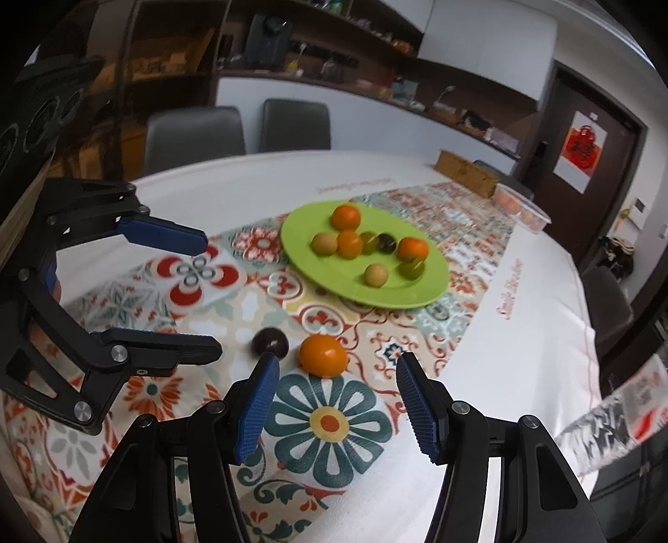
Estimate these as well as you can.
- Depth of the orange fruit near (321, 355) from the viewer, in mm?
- About 179 millimeters.
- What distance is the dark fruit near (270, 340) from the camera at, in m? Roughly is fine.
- About 0.18 meters.
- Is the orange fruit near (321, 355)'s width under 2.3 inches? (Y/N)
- Y.
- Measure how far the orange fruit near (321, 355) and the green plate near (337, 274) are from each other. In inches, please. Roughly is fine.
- Just about 4 inches.
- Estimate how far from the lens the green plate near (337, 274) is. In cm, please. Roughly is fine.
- Around 27 centimeters.
